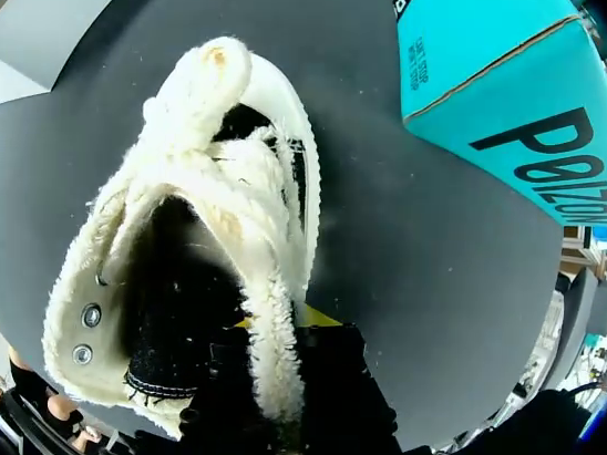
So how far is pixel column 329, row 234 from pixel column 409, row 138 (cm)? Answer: Around 9.5 centimeters
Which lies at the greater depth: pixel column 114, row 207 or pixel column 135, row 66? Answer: Pixel column 135, row 66
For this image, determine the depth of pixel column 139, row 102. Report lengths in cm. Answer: Around 12.4 centimeters
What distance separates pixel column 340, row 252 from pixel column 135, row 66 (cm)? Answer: Around 22.0 centimeters
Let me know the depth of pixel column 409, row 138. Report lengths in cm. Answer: Around 15.5 centimeters
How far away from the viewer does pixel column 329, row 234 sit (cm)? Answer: Around 14.9 centimeters
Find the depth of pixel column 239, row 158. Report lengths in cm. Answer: Around 7.9 centimeters
